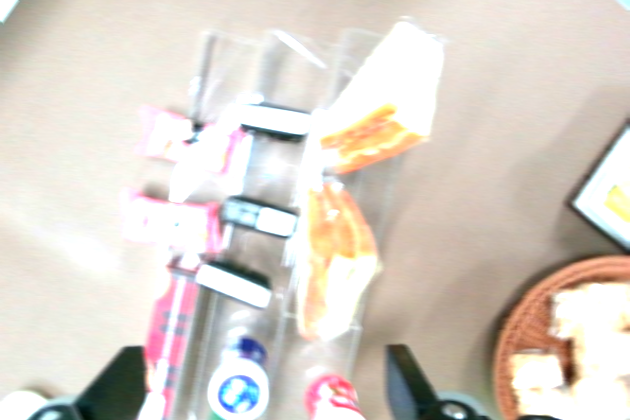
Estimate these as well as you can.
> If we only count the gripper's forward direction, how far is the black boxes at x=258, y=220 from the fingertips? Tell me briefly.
The black boxes at x=258, y=220 are 26.0 cm ahead.
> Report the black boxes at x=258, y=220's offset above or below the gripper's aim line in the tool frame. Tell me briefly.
Jog 0.9 cm up.
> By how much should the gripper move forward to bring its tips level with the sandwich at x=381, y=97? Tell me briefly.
Around 16.0 cm forward.
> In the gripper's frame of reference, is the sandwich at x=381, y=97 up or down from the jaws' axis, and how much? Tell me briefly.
Roughly 11.5 cm up.
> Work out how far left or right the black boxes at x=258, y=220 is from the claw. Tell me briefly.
Something like 2.9 cm to the left.
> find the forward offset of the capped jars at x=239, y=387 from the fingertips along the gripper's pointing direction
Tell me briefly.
Looks like 22.3 cm.
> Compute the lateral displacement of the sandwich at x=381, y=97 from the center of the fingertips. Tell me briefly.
7.2 cm to the right.
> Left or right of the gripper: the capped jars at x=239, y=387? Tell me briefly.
From what I can see, left.
